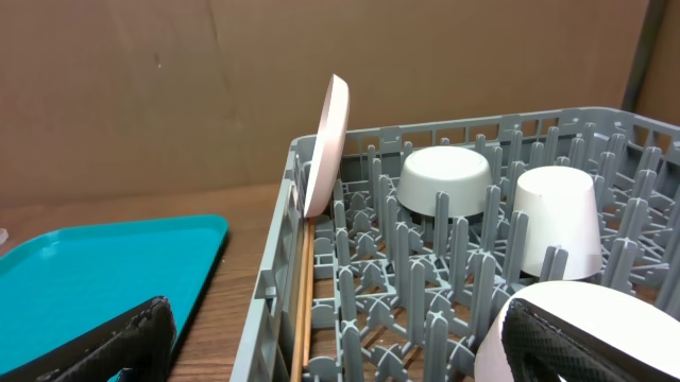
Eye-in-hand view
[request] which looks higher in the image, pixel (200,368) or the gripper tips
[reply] The gripper tips.
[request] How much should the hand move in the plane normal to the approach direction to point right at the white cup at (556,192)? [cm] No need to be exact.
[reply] Right: 18 centimeters; down: 5 centimeters.
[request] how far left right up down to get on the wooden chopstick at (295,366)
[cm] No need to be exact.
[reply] Left: 3 centimeters; down: 15 centimeters.
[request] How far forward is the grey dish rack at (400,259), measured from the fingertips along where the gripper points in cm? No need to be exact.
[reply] 19 centimeters.
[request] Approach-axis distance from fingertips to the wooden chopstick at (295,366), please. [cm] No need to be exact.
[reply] 10 centimeters.
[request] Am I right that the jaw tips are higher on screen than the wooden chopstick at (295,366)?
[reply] Yes.
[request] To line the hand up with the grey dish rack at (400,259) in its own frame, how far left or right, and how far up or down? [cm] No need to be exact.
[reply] Right: 6 centimeters; down: 12 centimeters.
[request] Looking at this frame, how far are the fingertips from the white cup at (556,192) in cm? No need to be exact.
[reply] 26 centimeters.
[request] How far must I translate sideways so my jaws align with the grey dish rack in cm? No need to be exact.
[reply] Right: 6 centimeters.
